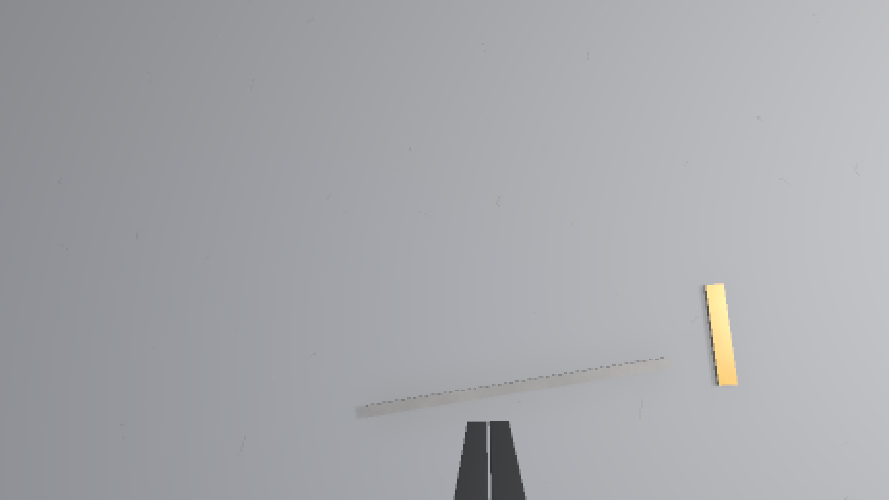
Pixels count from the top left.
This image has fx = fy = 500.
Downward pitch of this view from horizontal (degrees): 76
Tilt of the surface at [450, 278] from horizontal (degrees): 0
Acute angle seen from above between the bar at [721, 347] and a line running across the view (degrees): 90
